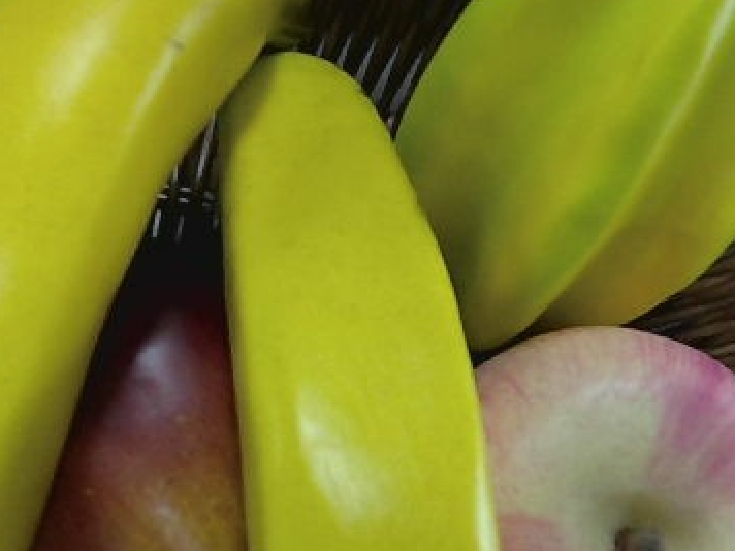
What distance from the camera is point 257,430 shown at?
13.6cm

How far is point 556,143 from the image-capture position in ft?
0.565

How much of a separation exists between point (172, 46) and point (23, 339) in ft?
0.169

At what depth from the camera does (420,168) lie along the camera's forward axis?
0.195 m

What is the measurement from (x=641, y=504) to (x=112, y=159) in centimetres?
10.7

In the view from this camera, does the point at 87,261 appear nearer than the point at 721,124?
Yes

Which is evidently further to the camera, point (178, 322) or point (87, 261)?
point (178, 322)

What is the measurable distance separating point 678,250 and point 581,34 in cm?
5.0

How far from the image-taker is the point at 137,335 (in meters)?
0.160

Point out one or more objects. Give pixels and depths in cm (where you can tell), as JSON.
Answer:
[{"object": "reddish pear", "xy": [160, 541]}, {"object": "starfruit", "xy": [603, 110], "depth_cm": 16.7}, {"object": "apple", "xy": [647, 541], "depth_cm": 16.6}]

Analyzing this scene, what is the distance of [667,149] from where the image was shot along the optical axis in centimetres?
17.0

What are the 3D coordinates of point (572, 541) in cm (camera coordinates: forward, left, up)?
(16.4, -3.6, -4.6)

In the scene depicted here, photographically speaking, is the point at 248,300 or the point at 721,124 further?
the point at 721,124

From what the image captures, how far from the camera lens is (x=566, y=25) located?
6.78 inches

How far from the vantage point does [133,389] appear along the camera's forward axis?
6.12 inches

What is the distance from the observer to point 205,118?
16.2cm

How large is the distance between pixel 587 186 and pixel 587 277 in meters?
0.027

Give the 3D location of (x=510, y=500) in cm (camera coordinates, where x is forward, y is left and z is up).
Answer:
(16.4, -2.5, -3.9)
